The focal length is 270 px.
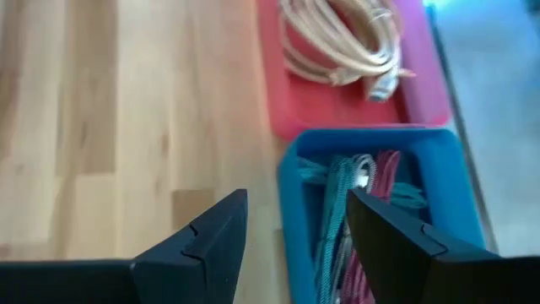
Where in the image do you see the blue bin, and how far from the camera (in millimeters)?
(294,182), 225 millimeters

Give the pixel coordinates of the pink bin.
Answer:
(338,110)

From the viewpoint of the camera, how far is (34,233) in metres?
0.205

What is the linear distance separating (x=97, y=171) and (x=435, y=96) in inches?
13.55

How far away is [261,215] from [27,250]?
18.3 centimetres

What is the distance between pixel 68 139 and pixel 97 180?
0.042m

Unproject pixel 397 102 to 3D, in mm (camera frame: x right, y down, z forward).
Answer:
(154, -63, 344)

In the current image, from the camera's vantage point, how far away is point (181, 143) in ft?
0.842

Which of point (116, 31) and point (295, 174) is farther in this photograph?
point (116, 31)

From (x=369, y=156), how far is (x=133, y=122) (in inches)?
9.27

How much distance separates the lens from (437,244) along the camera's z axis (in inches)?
2.46

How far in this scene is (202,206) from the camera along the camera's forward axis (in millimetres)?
249

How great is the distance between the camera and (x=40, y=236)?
0.206m

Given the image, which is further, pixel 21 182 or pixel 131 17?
pixel 131 17

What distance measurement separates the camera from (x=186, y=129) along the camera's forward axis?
262mm

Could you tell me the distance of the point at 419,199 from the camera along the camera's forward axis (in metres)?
0.301

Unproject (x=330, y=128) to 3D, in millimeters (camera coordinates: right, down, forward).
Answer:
(47, -20, 233)

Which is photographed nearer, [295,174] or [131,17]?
[295,174]

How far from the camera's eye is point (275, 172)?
280mm
